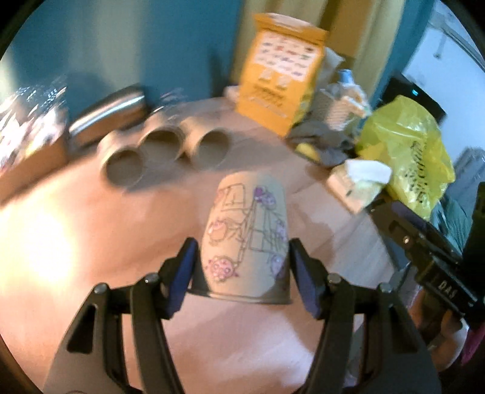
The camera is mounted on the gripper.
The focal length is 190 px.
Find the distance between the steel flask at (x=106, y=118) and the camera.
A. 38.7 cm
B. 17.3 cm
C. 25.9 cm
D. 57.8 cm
C
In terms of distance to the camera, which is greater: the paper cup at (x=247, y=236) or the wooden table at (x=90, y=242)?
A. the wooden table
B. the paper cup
A
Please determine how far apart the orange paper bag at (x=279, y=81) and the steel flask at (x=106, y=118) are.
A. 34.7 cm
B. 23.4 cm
A
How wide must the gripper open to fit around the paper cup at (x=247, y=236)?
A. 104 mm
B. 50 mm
B
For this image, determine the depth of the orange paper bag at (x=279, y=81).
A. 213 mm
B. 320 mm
B
